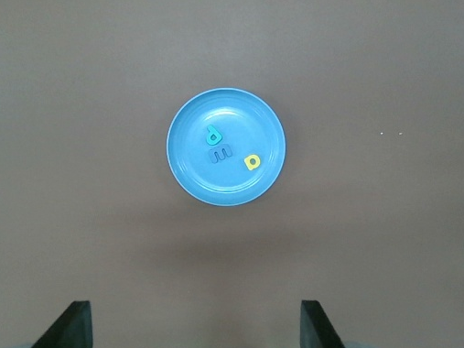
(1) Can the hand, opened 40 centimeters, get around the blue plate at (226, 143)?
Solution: yes
